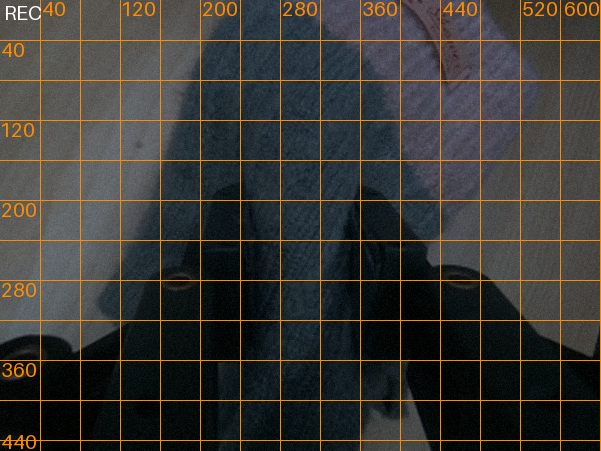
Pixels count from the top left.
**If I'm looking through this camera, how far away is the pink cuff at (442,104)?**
I'd say 110mm.

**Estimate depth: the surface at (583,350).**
Approximately 191mm.

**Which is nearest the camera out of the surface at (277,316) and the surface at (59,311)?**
the surface at (277,316)

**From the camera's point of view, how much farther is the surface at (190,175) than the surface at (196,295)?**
Roughly 41mm farther from the camera.

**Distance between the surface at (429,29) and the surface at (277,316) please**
My estimate is 81mm.

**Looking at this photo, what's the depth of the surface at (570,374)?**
Estimated at 56mm.

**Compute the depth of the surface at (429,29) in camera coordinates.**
The depth is 106mm.

